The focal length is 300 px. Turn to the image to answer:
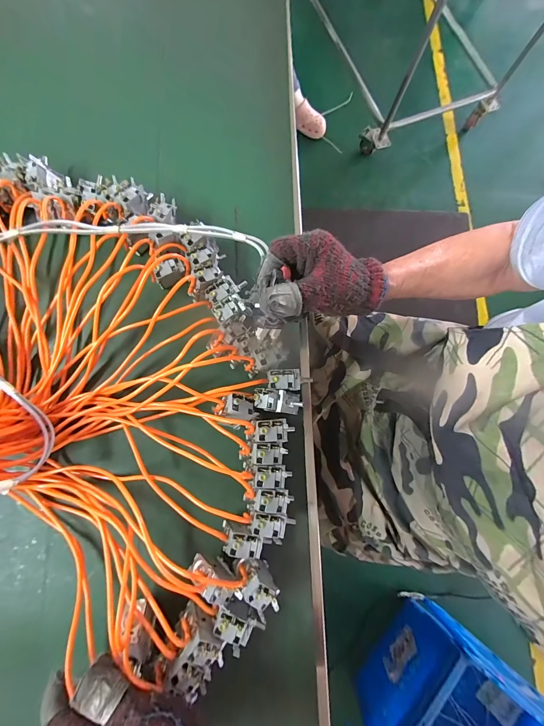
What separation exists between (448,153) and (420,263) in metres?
1.391

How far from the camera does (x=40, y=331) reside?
14.15 inches

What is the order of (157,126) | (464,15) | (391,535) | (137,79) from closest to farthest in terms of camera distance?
1. (391,535)
2. (137,79)
3. (157,126)
4. (464,15)

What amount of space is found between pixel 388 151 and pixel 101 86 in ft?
3.786

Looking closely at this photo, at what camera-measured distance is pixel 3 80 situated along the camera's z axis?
0.488 metres

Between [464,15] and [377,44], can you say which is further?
[464,15]

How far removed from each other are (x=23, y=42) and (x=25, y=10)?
4.1cm

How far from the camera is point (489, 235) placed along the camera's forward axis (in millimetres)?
355

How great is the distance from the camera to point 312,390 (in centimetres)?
46.6

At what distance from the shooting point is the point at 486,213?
1.395 meters

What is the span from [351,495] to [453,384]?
0.224 meters

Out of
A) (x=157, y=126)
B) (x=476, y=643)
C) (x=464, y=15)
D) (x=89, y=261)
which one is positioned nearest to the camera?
(x=89, y=261)

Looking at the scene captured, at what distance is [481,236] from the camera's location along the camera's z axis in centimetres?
35.6

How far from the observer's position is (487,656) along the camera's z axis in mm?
792

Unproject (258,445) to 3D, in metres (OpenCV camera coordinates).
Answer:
(-0.016, 0.090, 0.335)

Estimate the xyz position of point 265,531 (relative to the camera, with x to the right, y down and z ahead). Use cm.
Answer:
(-0.8, 17.9, 32.7)

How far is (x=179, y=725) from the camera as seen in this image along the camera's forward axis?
10.04 inches

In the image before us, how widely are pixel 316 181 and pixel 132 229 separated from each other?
1.175 metres

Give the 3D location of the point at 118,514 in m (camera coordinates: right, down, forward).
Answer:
(-0.168, 0.165, 0.326)

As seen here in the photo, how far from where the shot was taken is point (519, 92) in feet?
4.126

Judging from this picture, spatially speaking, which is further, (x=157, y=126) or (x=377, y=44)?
(x=377, y=44)

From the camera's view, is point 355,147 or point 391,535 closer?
point 391,535

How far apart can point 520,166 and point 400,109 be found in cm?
60.4
